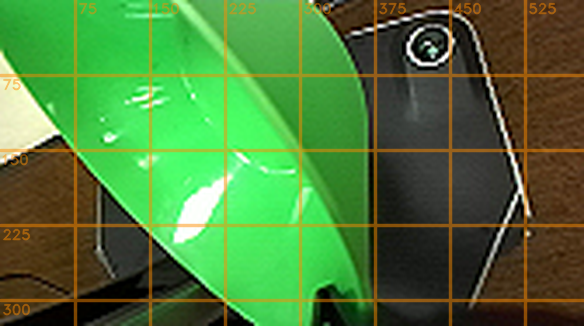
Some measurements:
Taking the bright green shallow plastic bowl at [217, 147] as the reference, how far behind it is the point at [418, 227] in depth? 0.175 m.
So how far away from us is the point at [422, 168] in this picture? 0.388 m.
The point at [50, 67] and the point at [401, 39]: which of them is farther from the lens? The point at [401, 39].
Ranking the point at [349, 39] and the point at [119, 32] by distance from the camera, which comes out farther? The point at [349, 39].
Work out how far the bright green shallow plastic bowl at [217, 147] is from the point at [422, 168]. 0.280 m.
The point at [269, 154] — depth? 0.187 m.
